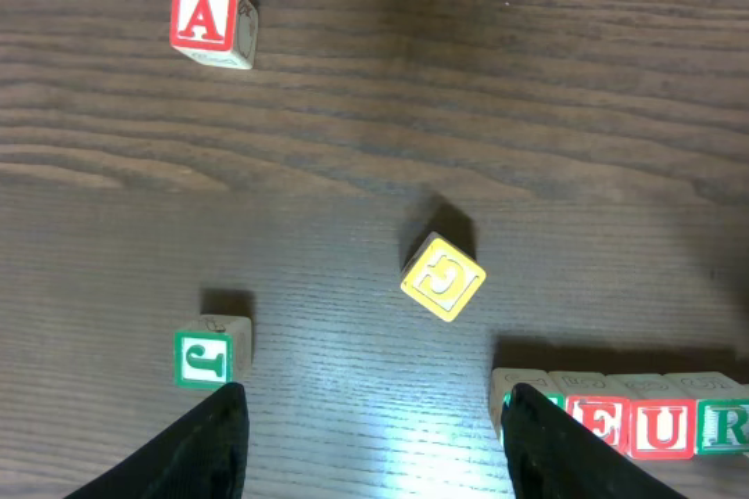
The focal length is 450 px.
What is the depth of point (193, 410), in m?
0.08
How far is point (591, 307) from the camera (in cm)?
23.8
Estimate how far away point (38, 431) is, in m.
0.27
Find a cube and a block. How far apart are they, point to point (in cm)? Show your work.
Cube: pixel (212, 29), depth ≈ 20.3 cm
Block: pixel (444, 276), depth ≈ 21.2 cm
Gap in the image plane ≈ 15.4 cm
Depth gap = 21.2 − 20.3 = 0.9 cm
Total distance = √(gap in the image plane² + depth gap²) = √(15.4² + 0.9²) = 15.4 cm
